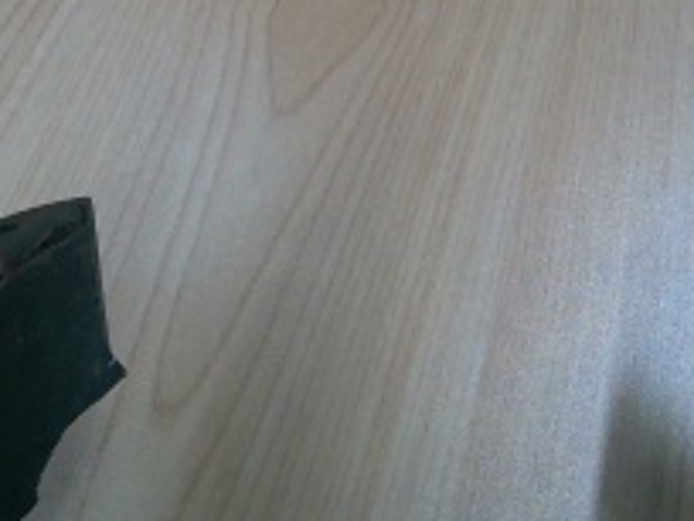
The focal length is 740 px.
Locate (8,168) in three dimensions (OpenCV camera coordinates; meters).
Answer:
(-0.063, -0.017, 0.140)

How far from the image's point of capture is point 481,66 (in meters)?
0.146

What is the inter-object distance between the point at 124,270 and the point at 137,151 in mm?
25

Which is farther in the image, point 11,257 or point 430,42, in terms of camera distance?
point 430,42

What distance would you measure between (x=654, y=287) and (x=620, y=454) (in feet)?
0.097

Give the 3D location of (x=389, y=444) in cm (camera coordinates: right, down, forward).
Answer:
(0.7, 2.8, 11.7)

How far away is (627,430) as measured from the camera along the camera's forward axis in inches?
4.56

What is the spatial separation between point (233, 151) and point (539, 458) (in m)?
0.076

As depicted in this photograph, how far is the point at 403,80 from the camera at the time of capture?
0.145m

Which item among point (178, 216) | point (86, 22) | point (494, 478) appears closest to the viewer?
point (494, 478)

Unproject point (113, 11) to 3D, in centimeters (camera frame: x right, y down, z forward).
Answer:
(-4.9, -5.3, 15.6)

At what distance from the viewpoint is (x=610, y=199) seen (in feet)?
0.435

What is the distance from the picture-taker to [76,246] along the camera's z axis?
3.40 inches

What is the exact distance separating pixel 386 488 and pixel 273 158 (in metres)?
0.062

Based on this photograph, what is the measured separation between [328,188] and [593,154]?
5.0 centimetres

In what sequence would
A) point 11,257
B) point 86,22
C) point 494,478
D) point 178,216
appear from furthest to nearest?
point 86,22 → point 178,216 → point 494,478 → point 11,257

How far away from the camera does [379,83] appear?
5.72 inches

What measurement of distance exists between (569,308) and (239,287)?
0.056 metres

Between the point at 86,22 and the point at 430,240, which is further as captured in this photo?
the point at 86,22

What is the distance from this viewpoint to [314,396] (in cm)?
12.0

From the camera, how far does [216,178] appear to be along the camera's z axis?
0.138m

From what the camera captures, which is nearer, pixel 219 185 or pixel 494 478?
pixel 494 478

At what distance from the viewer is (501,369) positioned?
121 mm
